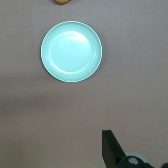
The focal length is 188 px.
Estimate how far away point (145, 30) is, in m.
0.618
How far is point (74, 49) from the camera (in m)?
0.622
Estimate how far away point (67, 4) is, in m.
0.615
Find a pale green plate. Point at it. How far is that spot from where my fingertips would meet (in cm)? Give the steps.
Where the fingertips would meet: pixel (48, 128), depth ≈ 15.5 cm
Pale green plate: pixel (72, 51), depth ≈ 62.3 cm
Forward = object depth − fingertip depth = 62.3 − 15.5 = 46.8 cm
Right of the fingertips ≈ 5.0 cm
Down from the fingertips ≈ -9.7 cm
Total distance = √(forward² + right² + down²) = √(46.8² + 5.0² + (-9.7)²) = 48.1 cm
